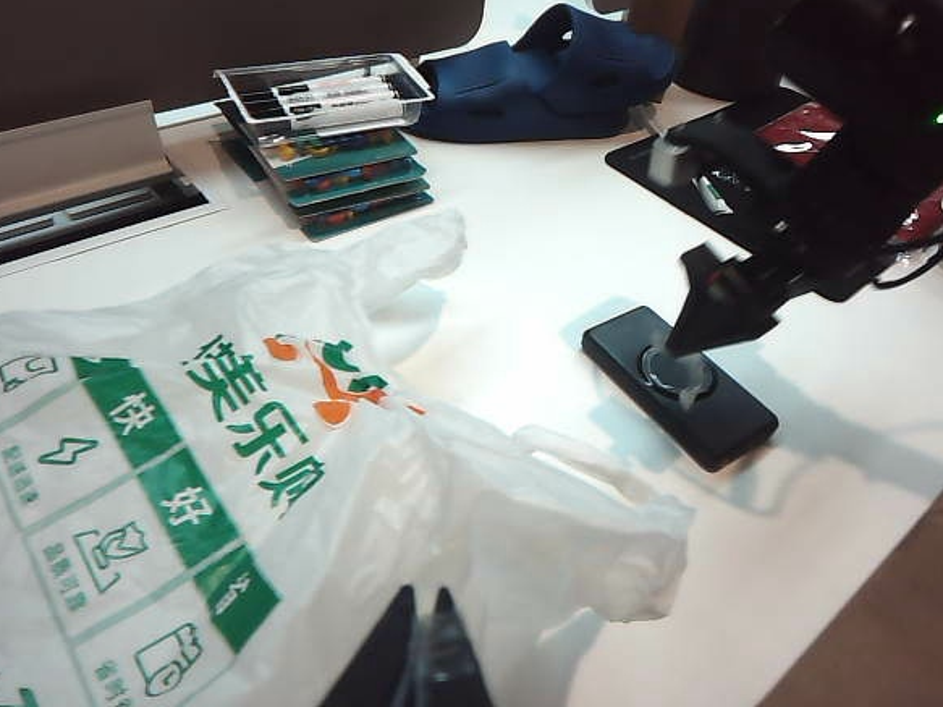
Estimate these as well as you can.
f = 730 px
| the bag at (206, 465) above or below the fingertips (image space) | above |
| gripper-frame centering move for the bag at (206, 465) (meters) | 0.108 left, 0.115 down |
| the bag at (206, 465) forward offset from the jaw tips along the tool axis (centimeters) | 16.5 |
